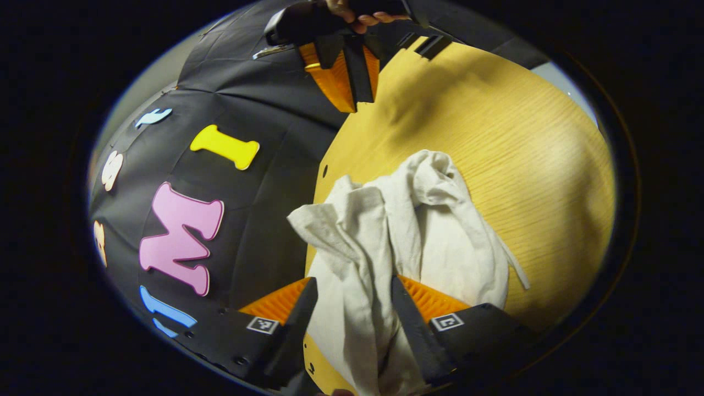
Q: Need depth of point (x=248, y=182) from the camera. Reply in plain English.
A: Point (x=248, y=182) appears at a camera distance of 52.5 centimetres.
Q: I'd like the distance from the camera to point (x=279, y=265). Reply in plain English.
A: Point (x=279, y=265) has a depth from the camera of 49.8 centimetres.
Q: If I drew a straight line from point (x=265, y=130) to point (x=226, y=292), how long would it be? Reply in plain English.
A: Between point (x=265, y=130) and point (x=226, y=292), the distance is 68.1 centimetres.
